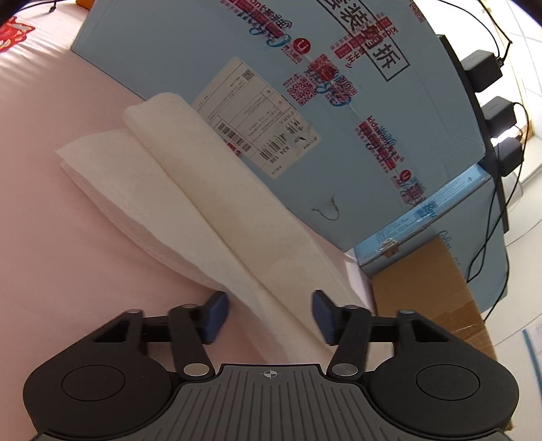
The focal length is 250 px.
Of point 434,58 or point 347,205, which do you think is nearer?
point 434,58

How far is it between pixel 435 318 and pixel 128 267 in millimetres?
335

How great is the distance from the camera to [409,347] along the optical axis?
0.215 feet

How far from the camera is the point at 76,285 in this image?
9.4cm

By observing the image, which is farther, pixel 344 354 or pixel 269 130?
pixel 269 130

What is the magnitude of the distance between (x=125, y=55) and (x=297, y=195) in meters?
0.258

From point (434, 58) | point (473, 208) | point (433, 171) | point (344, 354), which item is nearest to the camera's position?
point (344, 354)

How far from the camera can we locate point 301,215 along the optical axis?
325mm

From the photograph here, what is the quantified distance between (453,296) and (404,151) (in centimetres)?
19.7

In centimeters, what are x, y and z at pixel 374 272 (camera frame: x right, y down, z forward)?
(17.4, 6.5, 39.9)

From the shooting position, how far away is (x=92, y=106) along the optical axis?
15.2cm

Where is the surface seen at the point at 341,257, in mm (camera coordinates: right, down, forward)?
(103, 34, 361)

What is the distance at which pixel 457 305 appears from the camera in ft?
0.809

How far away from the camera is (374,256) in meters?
0.390

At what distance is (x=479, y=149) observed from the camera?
9.57 inches

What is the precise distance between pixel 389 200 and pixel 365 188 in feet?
0.138

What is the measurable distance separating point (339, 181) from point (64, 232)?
0.910 feet

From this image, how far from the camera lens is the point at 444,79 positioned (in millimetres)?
192

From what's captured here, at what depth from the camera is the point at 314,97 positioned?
22.4 cm

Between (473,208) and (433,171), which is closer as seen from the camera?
(433,171)

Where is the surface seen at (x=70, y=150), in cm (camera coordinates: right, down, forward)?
(-13.2, -5.5, 12.0)

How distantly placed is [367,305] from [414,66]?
12.63 inches

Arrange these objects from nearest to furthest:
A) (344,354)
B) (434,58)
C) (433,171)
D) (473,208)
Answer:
1. (344,354)
2. (434,58)
3. (433,171)
4. (473,208)
